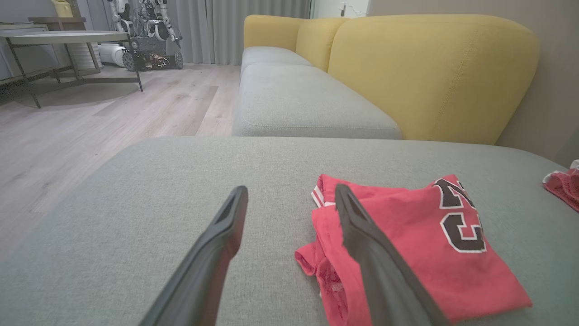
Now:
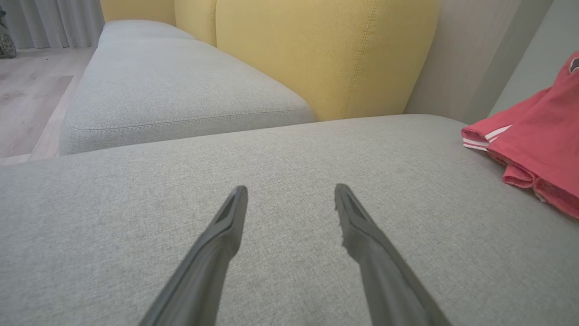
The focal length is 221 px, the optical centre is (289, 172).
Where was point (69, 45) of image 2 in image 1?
[215, 62]
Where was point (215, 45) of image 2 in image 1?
[326, 71]
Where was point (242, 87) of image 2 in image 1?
[347, 108]
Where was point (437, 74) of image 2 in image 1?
[535, 113]
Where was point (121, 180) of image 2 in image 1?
[288, 150]
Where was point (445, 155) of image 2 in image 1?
[498, 176]
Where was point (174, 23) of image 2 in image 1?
[295, 50]
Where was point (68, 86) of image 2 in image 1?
[215, 93]
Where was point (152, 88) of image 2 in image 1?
[289, 104]
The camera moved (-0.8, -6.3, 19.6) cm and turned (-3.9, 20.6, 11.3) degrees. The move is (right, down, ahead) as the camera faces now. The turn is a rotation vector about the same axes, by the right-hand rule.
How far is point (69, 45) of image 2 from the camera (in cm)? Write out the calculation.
Match in image 1: (215, 62)
Lens distortion: too large to triangulate
Estimated depth ≈ 240.1 cm
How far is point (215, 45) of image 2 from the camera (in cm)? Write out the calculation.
Match in image 1: (326, 71)
Lens distortion: small
With the camera's turn undone = (326, 71) rotated by (3.9, -20.6, -11.3) degrees = (223, 52)
Parallax in x = 223 - 215 = 8 px, too small to triangulate
Estimated depth ≈ 131.2 cm
